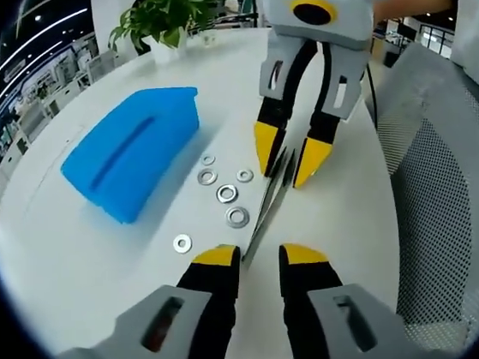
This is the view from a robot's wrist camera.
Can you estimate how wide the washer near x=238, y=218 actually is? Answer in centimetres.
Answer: 1.9 centimetres
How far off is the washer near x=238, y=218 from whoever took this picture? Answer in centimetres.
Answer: 14.1 centimetres
